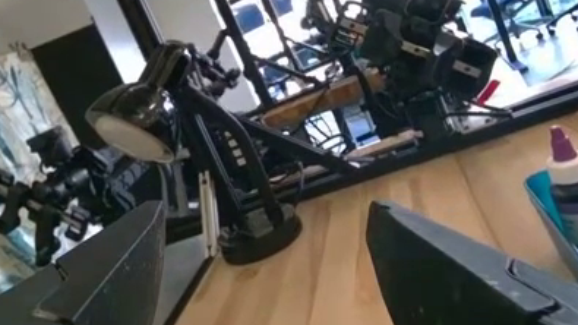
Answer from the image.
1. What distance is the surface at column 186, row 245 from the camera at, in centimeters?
85.7 cm or so.
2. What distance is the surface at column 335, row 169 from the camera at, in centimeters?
81.1 cm or so.
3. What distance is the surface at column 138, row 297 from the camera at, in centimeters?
8.3 cm or so.
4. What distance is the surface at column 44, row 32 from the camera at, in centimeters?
353.2 cm or so.
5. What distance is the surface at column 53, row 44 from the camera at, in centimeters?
337.2 cm or so.
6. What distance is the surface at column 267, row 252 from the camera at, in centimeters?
66.7 cm or so.
